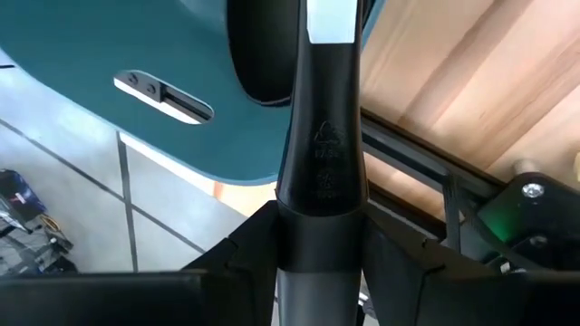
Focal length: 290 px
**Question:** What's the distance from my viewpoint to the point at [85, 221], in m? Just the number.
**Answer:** 2.950

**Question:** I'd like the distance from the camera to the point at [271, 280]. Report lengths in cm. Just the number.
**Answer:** 8.3

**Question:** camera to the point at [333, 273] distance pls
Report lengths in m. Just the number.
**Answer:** 0.090

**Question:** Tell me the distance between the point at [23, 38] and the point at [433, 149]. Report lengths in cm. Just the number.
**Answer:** 24.6

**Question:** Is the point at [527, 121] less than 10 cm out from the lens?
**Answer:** no

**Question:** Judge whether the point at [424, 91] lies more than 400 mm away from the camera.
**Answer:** no

